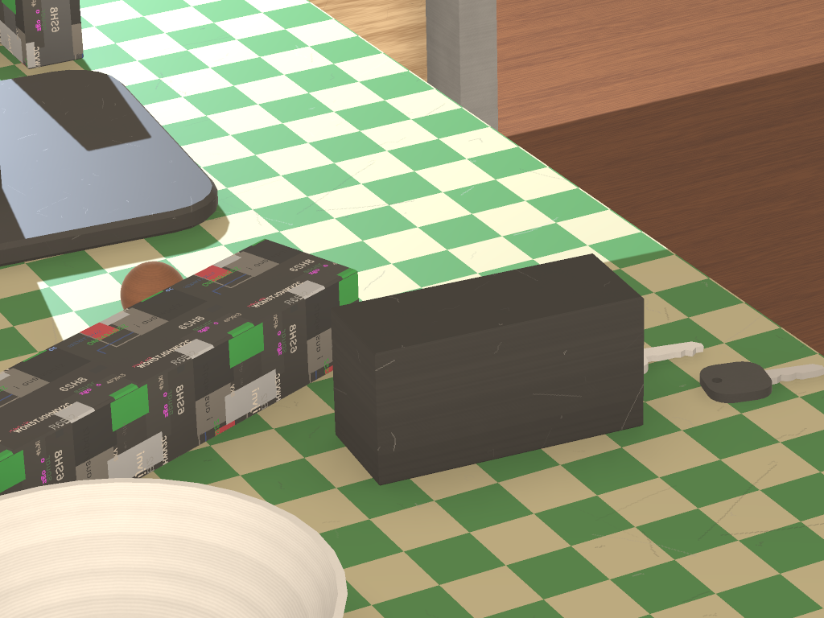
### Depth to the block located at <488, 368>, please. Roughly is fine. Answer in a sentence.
Its depth is about 114 cm.

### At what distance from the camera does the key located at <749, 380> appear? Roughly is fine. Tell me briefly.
120 cm, roughly.

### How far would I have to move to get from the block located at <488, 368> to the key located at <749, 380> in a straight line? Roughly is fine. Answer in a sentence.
The distance is about 11 cm.

